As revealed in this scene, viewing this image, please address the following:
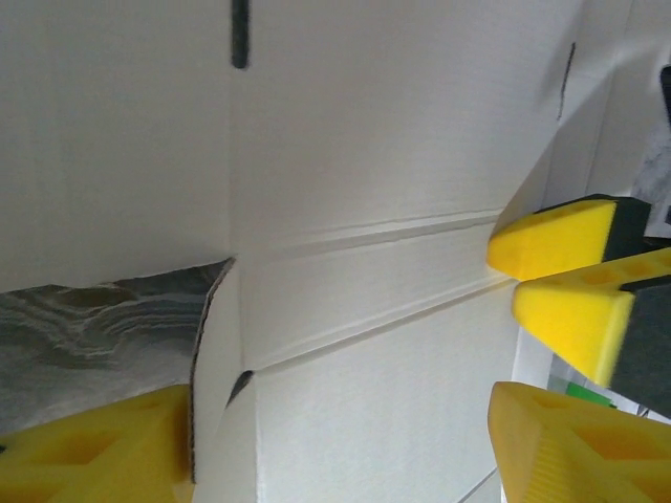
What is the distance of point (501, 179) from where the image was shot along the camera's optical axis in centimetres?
21.1

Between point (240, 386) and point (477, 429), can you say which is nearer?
point (240, 386)

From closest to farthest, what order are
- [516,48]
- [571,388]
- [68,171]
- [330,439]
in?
[68,171]
[330,439]
[516,48]
[571,388]

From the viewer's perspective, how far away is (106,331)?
4.05 inches

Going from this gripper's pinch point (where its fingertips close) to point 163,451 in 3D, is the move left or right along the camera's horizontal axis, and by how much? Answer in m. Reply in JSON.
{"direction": "left", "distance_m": 0.033}

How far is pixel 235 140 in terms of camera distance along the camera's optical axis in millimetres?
115

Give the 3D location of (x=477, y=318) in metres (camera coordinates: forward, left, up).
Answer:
(0.224, -0.074, -0.036)

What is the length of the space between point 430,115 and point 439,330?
0.331 ft

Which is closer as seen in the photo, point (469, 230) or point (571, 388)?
point (469, 230)

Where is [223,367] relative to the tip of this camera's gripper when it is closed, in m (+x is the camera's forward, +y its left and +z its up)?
(0.030, 0.036, 0.000)

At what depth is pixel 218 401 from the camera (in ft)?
0.398

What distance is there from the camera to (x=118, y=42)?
9.2 centimetres

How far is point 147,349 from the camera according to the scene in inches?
4.36

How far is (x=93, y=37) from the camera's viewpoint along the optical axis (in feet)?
0.291

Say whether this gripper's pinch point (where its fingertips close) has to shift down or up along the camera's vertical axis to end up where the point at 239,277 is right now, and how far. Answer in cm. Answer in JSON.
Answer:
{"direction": "up", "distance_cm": 2.7}

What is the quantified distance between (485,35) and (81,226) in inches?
6.85

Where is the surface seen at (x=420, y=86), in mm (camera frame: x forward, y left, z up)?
(158, -31, 64)

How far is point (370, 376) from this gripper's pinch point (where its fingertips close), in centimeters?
8.5

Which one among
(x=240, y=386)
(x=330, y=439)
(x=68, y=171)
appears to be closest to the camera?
(x=68, y=171)

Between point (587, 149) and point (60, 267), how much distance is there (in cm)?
30.4

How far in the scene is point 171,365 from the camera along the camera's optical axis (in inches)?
4.57

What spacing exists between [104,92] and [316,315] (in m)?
0.093

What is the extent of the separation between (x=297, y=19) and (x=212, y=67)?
0.031 m

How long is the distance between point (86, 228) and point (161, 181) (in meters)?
0.021

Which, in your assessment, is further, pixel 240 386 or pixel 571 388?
pixel 571 388

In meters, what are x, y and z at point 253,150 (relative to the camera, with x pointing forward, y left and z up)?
(0.119, 0.025, 0.029)

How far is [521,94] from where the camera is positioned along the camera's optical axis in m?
0.208
